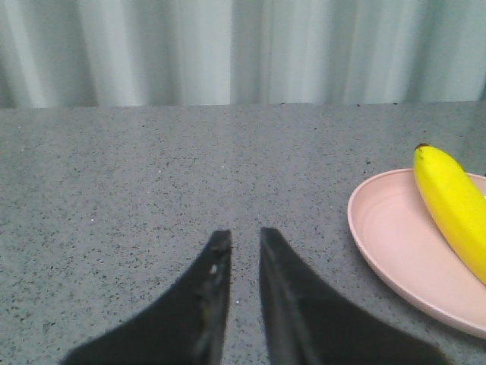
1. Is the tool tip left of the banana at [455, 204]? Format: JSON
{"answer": true}
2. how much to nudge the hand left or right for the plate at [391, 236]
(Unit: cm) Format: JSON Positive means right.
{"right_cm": 13.3}
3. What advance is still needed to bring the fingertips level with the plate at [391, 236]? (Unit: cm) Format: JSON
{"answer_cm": 18.9}
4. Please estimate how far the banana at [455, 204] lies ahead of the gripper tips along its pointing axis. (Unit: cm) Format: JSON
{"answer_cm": 17.9}
